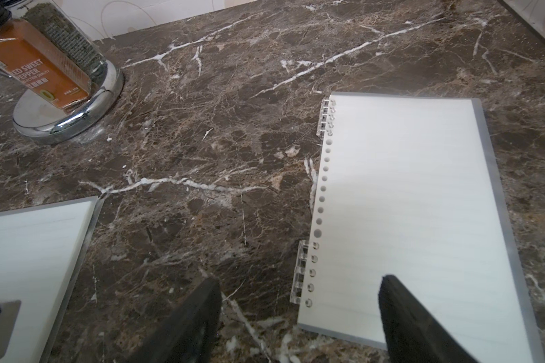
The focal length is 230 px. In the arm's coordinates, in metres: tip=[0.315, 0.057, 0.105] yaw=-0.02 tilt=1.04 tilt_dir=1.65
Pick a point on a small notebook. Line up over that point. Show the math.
Small notebook: pixel (408, 202)
Going straight down, the gripper lands at: (321, 298)
Error right in the image ~ 0.078 m
Error up in the image ~ 0.067 m
Image right, in the arm's axes = (cos(yaw), sin(yaw)) = (cos(-0.02), sin(-0.02)) = (1.000, -0.020)
Image up, in the arm's axes = (-sin(yaw), cos(yaw)) = (0.020, 1.000)
Move = error right * image right + error up * image up = 0.078 * (1.000, -0.020) + 0.067 * (0.020, 1.000) = (0.079, 0.065) m
New position = tip + move = (0.315, 0.057) + (0.079, 0.065) = (0.394, 0.122) m
Length of the move = sqrt(0.079**2 + 0.065**2) = 0.102 m
Already lined up (within 0.02 m)? 0.102 >= 0.02, so no
